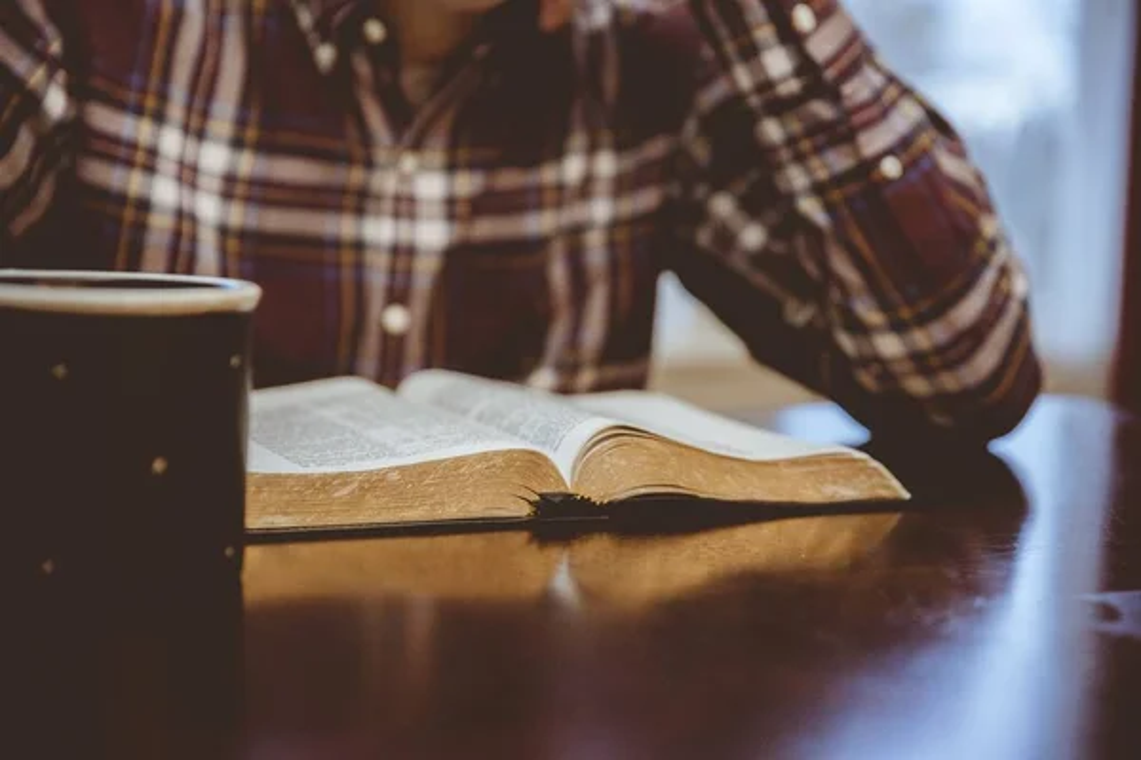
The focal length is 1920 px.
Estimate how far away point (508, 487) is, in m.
0.754
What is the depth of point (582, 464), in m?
0.768
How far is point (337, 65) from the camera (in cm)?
106.6
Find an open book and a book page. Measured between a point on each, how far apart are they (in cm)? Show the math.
Open book: at (514, 456), depth: about 75.6 cm
Book page: at (356, 428), depth: about 82.6 cm
Gap in the image plane: about 7.0 cm
Depth gap = 82.6 - 75.6 = 7.0 cm
Straight-line distance = sqrt(gap in the image plane^2 + depth gap^2) = sqrt(7.0^2 + 7.0^2) = 9.9 cm
